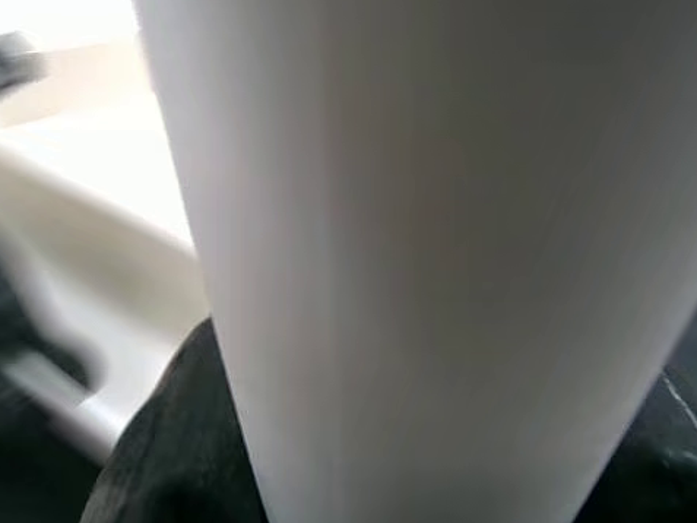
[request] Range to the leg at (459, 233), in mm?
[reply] Approx. 50 mm
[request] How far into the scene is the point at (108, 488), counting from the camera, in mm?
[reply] Approx. 60 mm
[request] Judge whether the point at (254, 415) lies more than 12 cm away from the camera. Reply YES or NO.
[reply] NO
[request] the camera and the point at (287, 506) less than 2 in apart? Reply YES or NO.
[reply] NO
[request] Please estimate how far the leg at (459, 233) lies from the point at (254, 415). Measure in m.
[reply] Approx. 0.028 m
